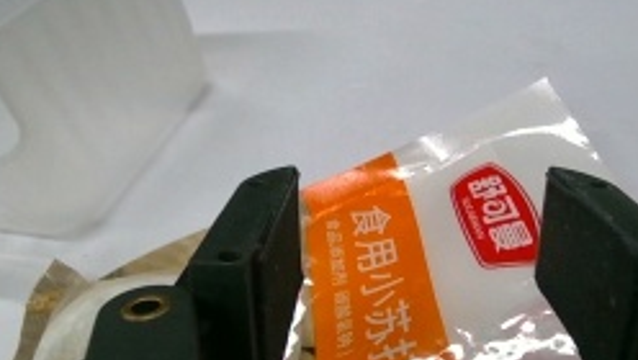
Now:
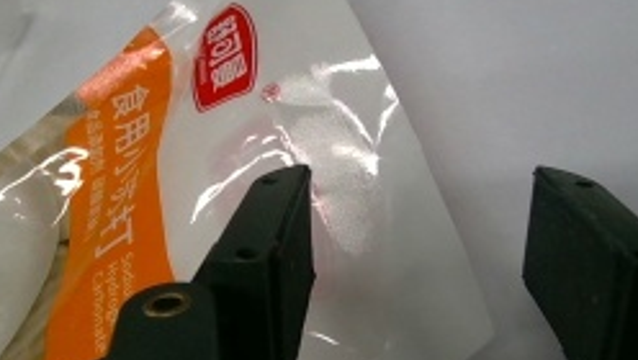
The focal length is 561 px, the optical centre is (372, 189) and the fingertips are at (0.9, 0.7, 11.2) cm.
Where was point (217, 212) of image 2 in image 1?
out of view
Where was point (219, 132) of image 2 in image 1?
[514, 294]
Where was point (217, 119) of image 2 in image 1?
[507, 280]
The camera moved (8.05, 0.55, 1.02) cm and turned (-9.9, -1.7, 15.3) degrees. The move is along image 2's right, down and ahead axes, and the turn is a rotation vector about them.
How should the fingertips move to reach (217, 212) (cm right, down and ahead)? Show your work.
Same point in image 1: out of view, so can't triangulate
Depth by eye: about 12.6 cm
Right of the camera = (x - centre x) * depth / focal length = (217 - 372) * 12.6 / 561 = -3.5 cm
Down from the camera = (y - centre y) * depth / focal length = (212 - 189) * 12.6 / 561 = 0.5 cm
From the fingertips = (right, down, depth) - fingertips = (-3.5, 0.5, 12.6) - (0.9, 0.7, 11.2) = (-4.4, -0.2, 1.4) cm
Would the fingertips close on that exact spot? maybe
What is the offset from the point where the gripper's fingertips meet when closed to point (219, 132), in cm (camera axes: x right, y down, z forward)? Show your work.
Same point in image 1: (514, 294)
Lens distortion: small
Without the rotation = (514, 294) rotated by (9.9, 1.7, -15.3) degrees = (540, 154)
Disparity in x = 540 - 219 = 321 px
Pixels from centre = 540 - 372 = 168 px
Depth = (focal length * move right - pixels from centre * move ahead) / disparity = (561 * 8.05 - 168 * 1.02) / 321 = (4516.05 - 171.36) / 321 = 4344.69 / 321 = 13.5 cm
Right of the camera = (x - centre x) * depth / focal length = (219 - 372) * 13.5 / 561 = -3.7 cm
Down from the camera = (y - centre y) * depth / focal length = (132 - 189) * 13.5 / 561 = -1.4 cm
From the fingertips = (right, down, depth) - fingertips = (-3.7, -1.4, 13.5) - (0.9, 0.7, 11.2) = (-4.6, -2.1, 2.3) cm
Would the fingertips close on that exact spot? no
